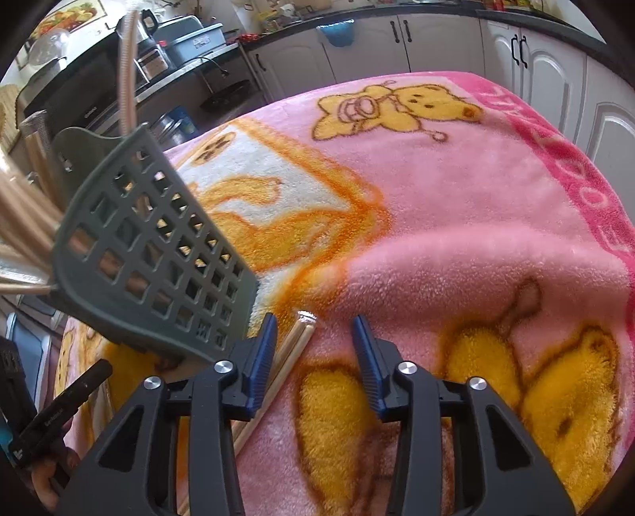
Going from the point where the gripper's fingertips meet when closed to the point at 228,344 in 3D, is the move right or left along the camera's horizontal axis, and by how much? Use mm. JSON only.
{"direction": "left", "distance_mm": 49}

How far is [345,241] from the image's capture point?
0.155 metres

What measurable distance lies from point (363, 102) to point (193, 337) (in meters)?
0.330

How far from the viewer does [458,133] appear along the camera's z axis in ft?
0.602

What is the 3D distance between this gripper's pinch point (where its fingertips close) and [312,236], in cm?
6.5

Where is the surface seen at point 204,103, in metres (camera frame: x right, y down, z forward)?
(-0.655, -0.929, 1.106)

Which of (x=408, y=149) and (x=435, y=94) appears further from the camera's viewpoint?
(x=435, y=94)

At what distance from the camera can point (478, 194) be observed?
14.0 cm

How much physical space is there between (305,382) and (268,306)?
0.052 meters

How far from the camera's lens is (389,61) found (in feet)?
2.858

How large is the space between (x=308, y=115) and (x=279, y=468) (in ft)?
1.217

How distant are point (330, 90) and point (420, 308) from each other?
39.3cm

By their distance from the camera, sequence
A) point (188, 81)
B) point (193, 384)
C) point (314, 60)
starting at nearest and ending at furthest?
point (193, 384)
point (314, 60)
point (188, 81)

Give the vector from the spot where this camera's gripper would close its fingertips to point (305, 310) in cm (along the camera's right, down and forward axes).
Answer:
(-0.7, -1.0, 0.3)

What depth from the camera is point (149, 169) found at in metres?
0.079

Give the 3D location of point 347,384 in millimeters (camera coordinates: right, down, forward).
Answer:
(16, 60, 108)

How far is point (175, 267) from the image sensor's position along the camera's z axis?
9.4cm

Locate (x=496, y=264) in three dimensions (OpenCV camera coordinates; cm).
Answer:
(9.5, 0.2, 10.2)

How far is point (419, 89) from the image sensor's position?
0.265 meters

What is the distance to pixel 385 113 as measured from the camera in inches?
9.45

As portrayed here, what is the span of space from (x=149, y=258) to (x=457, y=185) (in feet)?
0.632

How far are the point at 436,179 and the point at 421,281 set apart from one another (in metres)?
0.092

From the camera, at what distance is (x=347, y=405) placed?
10.1 cm

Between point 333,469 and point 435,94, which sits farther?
point 435,94

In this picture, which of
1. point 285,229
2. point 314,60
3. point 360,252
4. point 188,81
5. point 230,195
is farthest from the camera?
point 188,81

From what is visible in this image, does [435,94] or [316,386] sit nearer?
[316,386]

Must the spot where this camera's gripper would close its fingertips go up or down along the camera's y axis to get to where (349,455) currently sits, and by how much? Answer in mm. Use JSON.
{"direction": "down", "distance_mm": 55}
